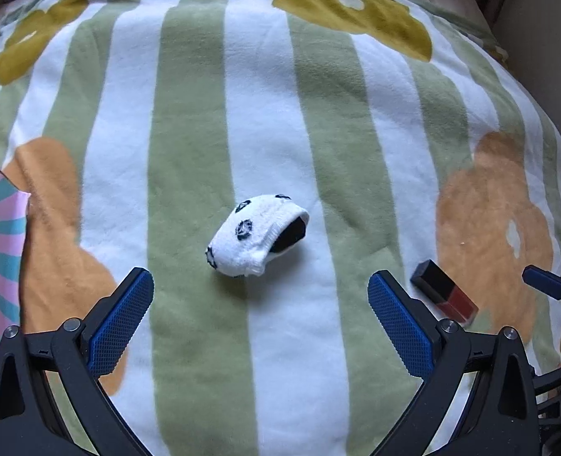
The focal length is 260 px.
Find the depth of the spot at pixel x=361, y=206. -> 184 mm.
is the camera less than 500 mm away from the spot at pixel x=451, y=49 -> Yes.
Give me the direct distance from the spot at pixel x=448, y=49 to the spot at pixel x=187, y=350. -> 466 mm.
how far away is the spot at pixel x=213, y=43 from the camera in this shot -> 193 mm.
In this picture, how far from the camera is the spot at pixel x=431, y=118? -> 214 mm.
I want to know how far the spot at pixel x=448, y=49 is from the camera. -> 243 mm.
